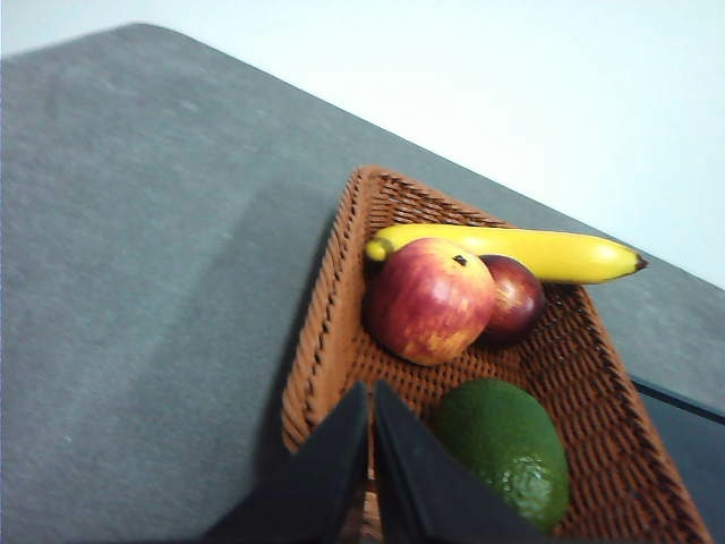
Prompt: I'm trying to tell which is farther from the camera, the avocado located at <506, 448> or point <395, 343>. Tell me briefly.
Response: Point <395, 343> is the more distant one.

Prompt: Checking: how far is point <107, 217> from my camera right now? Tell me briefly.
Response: Estimated at 31.5 centimeters.

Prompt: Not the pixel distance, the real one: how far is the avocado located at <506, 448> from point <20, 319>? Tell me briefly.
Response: Around 22.5 centimeters.

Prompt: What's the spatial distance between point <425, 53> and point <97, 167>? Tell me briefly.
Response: I get 43.7 centimeters.

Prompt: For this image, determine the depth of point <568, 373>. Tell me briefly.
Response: It's about 33.5 centimeters away.

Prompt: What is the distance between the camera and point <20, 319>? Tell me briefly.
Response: Its depth is about 23.5 centimeters.

